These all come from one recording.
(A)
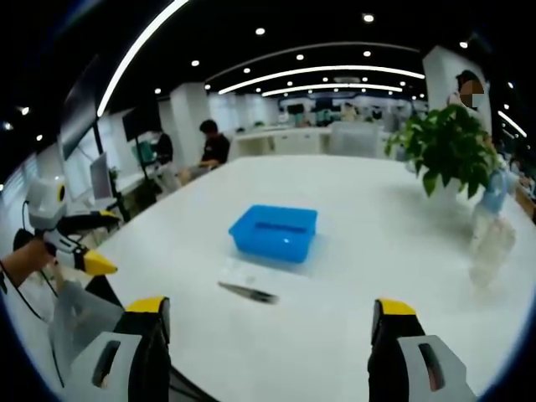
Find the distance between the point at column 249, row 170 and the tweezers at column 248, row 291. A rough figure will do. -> 0.74 m
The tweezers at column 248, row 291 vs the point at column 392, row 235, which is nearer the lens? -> The tweezers at column 248, row 291
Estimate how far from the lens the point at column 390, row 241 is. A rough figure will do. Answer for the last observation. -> 0.33 m
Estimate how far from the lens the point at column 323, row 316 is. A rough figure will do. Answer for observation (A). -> 0.23 m
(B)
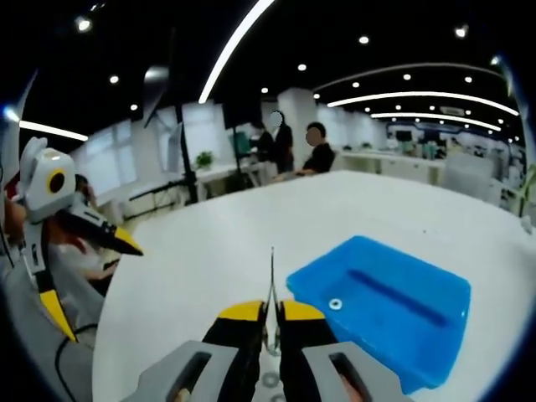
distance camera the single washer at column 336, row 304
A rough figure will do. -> 0.17 m
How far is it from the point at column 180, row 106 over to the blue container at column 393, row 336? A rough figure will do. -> 1.09 m
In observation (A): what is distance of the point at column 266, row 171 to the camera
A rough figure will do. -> 0.86 m
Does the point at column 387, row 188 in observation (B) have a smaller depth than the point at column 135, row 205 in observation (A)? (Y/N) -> Y
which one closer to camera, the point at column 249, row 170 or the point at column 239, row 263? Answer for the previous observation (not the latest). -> The point at column 239, row 263
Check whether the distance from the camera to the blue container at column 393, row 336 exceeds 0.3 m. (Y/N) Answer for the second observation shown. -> N
